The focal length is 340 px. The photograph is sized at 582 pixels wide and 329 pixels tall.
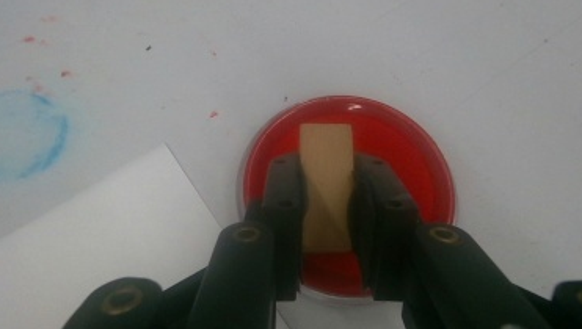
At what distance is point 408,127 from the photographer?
0.131 meters

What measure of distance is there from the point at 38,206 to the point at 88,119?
0.131 feet

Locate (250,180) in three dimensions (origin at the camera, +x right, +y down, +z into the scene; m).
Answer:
(-0.014, 0.006, 0.122)

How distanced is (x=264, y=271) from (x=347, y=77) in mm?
120

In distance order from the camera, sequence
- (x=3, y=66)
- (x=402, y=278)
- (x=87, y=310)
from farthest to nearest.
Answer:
(x=3, y=66)
(x=402, y=278)
(x=87, y=310)

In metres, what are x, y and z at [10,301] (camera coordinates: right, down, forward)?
(-0.097, 0.047, 0.117)

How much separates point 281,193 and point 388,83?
0.334 ft

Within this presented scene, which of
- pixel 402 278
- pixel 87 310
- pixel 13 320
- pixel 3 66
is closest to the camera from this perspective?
pixel 87 310

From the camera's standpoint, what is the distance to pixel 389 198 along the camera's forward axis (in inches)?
2.99

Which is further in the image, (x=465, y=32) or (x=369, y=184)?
(x=465, y=32)

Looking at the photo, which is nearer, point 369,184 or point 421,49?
point 369,184

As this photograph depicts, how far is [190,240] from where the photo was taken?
0.127 metres

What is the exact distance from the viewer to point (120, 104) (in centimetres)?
15.1

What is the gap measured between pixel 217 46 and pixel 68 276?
0.115 meters

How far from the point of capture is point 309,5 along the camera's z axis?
0.586 ft

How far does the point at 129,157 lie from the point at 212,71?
54 millimetres

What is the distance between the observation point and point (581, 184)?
0.140 m

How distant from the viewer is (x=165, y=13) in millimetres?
174

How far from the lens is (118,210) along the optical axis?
13.1 centimetres

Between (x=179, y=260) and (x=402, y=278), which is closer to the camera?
(x=402, y=278)

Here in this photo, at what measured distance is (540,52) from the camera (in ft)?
0.558

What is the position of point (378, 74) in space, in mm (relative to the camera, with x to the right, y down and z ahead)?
(42, -43, 162)
